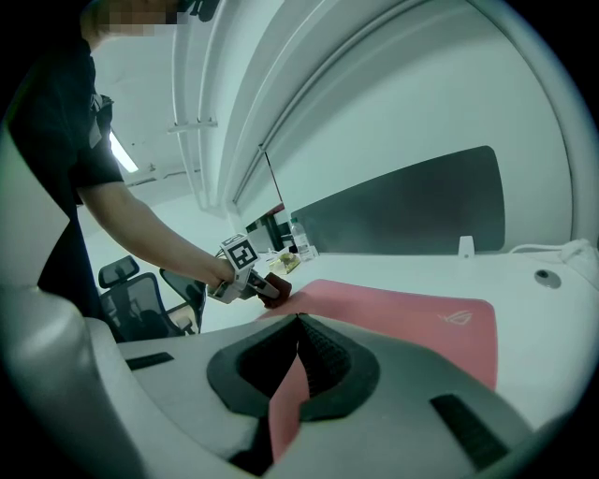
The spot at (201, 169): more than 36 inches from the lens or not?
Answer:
yes
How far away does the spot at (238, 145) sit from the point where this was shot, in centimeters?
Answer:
117 centimeters
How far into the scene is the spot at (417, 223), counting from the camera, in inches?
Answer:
12 inches
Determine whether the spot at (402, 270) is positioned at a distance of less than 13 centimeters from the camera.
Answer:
no
